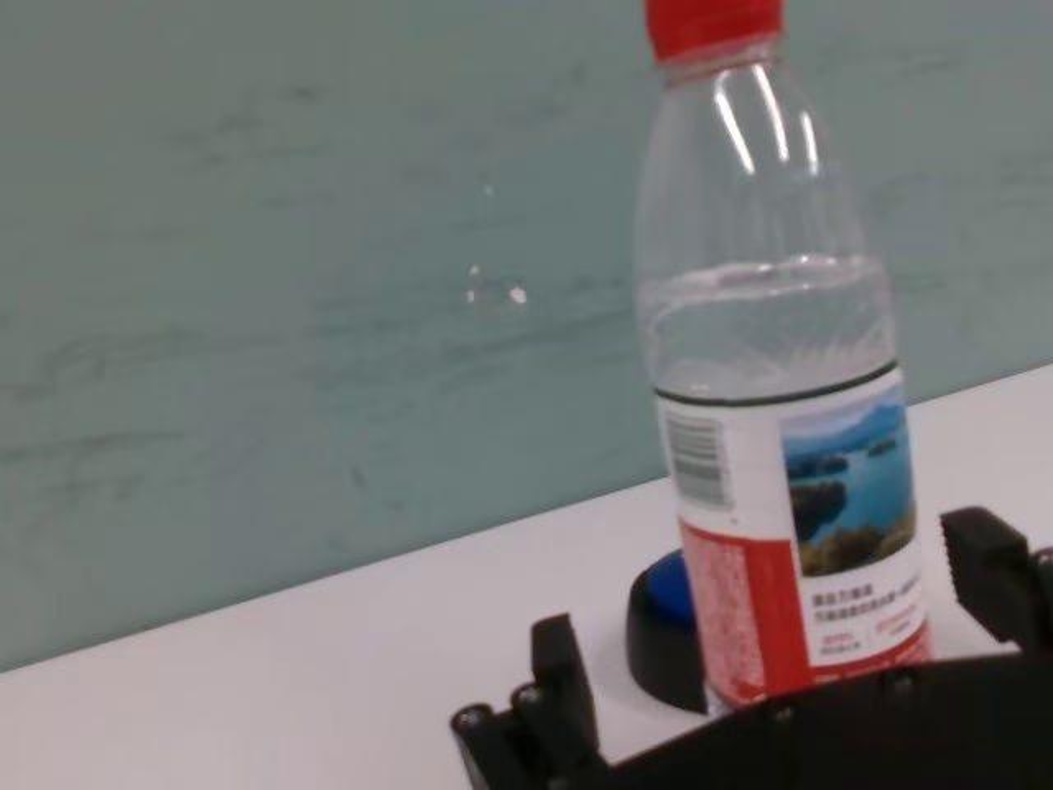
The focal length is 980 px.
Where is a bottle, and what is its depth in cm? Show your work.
Pixel: (765, 303)
Edges: (647, 362), (891, 316)
Apparent size = √((891 - 647)² + (362 - 316)²) = 248 px
Physical size ≈ 6.1 cm
Depth = focal length × physical size / apparent size = 980 × 6.1 / 248 = 24.1 cm
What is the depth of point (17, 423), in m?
0.459
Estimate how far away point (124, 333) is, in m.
0.468
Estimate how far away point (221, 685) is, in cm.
42.3
